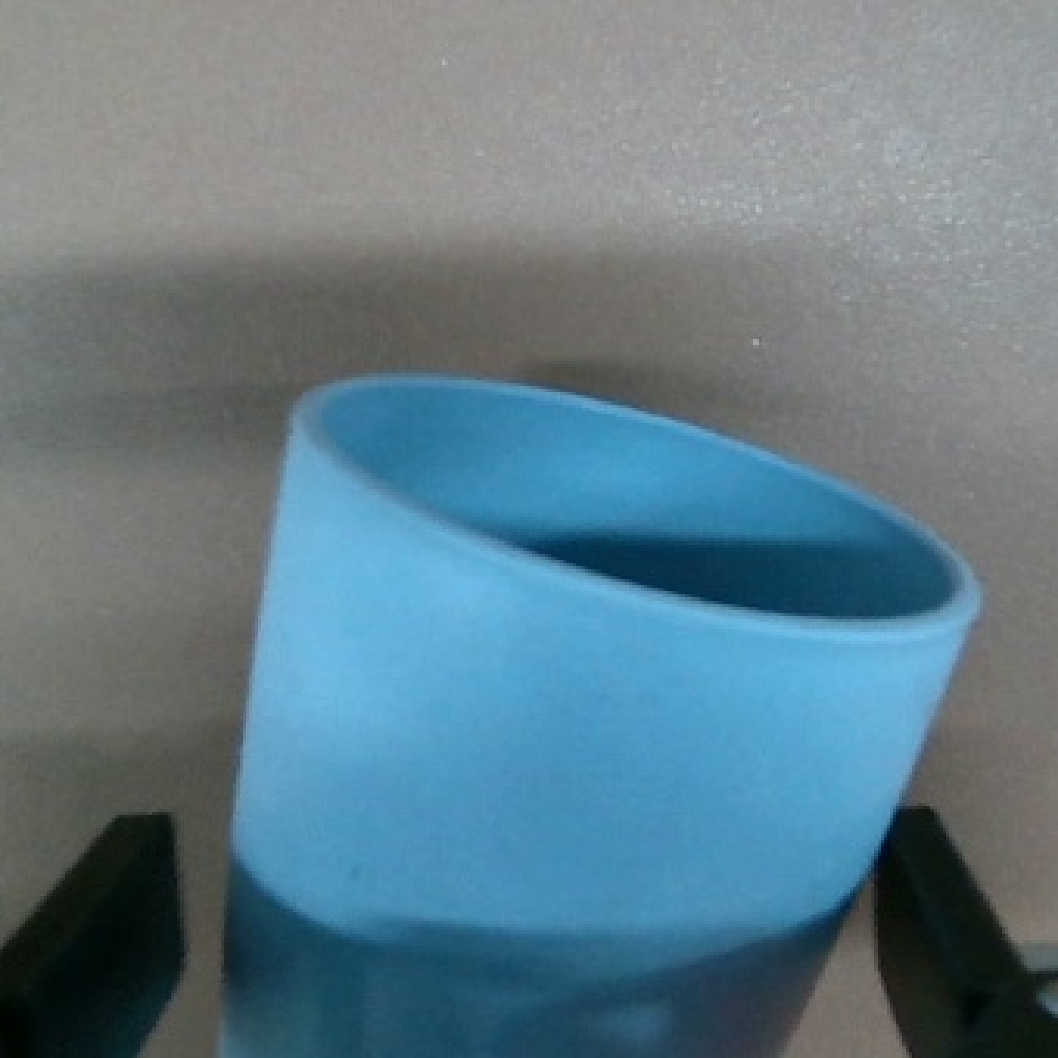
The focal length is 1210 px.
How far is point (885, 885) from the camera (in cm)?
14.1
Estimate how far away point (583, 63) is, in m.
0.168
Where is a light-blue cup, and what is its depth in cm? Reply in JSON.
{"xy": [605, 670], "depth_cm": 10.3}
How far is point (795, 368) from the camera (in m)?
0.171
